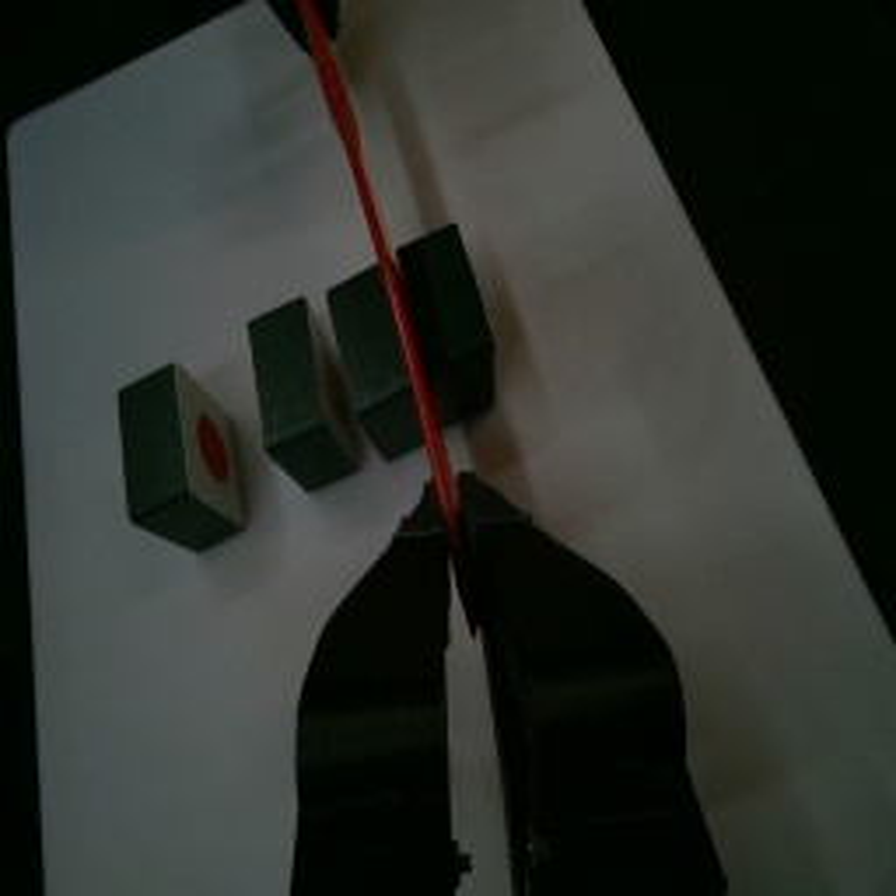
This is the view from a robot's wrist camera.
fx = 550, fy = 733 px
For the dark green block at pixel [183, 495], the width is 3.6 cm.
